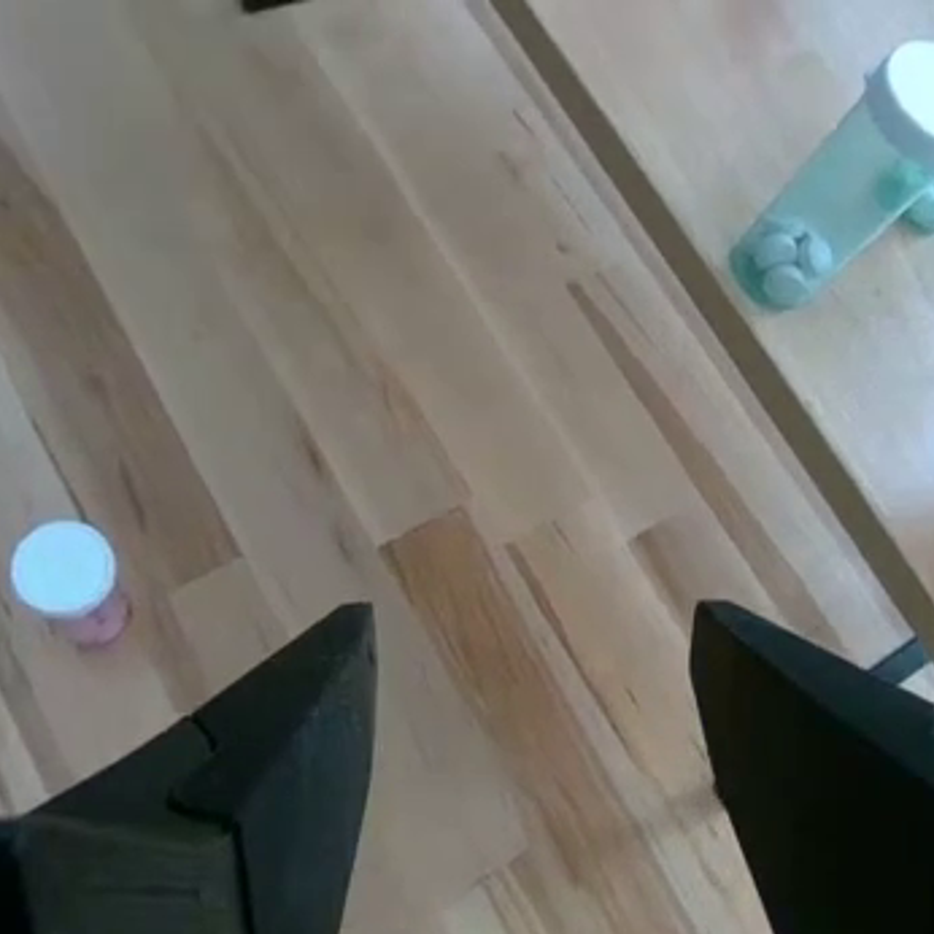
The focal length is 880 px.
The fingertips would come level with the white cap at (60, 562) after a forward move of 12 cm.
The lateral move that lines the hand up with the white cap at (60, 562) is 12 cm left.
